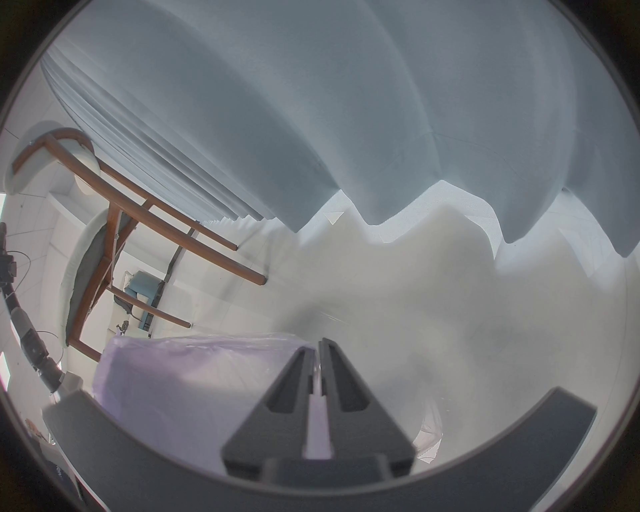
Of the spot at pixel (x=209, y=130) and the spot at pixel (x=426, y=375), is the latter farther from the camera? Reply YES or NO. -> NO.
Depth ordering question: the spot at pixel (x=312, y=243) in front of the spot at pixel (x=336, y=128) relative to the camera? Reply YES or NO. -> NO.
What's the camera depth reading for the spot at pixel (x=469, y=303)? -> Roughly 14.4 cm.
From this vantage point, how far off is the spot at pixel (x=316, y=314)? -> Roughly 27.3 cm.
Any idea how far the spot at pixel (x=209, y=130) is from the spot at pixel (x=316, y=314)? -> Roughly 35.4 cm.
Estimate the camera's range to the spot at pixel (x=342, y=126). -> Roughly 15.0 cm.
